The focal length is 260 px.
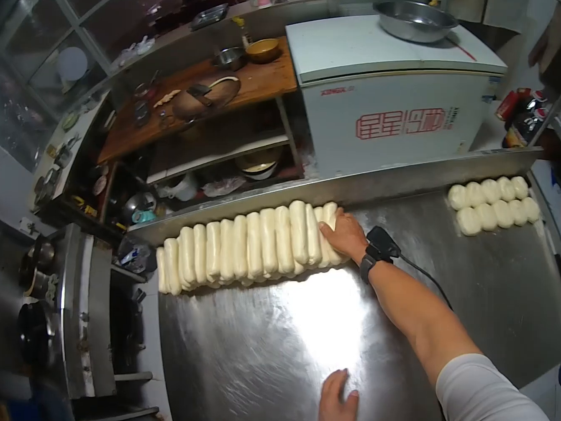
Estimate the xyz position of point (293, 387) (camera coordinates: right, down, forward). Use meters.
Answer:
(0.018, 0.409, 0.496)

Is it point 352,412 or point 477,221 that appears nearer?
point 352,412

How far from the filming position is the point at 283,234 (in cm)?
56.6

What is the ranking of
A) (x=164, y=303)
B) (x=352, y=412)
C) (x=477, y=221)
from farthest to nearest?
(x=164, y=303) → (x=477, y=221) → (x=352, y=412)

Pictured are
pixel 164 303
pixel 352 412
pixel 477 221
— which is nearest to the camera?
pixel 352 412

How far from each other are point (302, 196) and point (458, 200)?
412 millimetres

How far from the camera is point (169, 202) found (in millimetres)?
1789

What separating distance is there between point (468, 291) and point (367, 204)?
0.345 meters

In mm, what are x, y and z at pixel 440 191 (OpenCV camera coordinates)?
(450, -63, 628)

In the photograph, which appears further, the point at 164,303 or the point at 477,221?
the point at 164,303

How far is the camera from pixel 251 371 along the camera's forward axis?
0.527m

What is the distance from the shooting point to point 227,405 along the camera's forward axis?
0.502 metres

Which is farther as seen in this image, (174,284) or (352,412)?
(174,284)

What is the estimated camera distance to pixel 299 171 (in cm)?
161.5

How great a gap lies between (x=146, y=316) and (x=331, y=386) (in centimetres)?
158.5

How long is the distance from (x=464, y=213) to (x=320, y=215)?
0.384 m

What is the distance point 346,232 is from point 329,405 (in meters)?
0.333

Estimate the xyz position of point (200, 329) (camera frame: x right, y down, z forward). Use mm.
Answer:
(-221, 305, 606)

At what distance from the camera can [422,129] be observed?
125.4cm

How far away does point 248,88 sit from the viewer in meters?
1.109

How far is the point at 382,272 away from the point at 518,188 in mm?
581

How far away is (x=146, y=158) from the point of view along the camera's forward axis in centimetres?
169.4

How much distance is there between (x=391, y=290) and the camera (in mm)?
372
